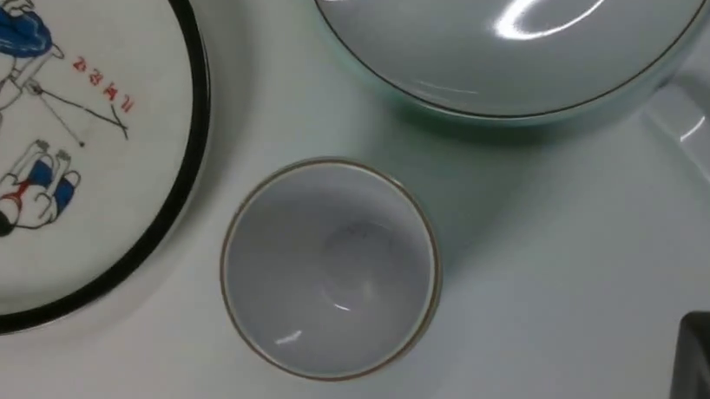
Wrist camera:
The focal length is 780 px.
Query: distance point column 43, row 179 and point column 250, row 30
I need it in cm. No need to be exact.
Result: roughly 11cm
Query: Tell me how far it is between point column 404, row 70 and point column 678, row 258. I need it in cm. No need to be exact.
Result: roughly 13cm
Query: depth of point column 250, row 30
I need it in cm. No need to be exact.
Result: roughly 35cm
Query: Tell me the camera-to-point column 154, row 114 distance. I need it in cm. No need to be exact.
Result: roughly 35cm
